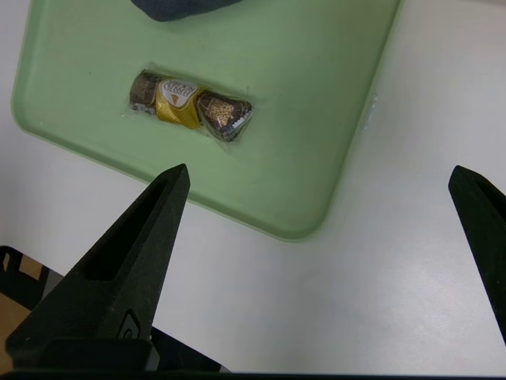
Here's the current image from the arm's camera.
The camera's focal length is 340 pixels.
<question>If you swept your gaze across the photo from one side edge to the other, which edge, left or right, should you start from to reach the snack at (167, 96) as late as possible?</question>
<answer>right</answer>
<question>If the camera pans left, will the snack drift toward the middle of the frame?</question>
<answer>yes</answer>
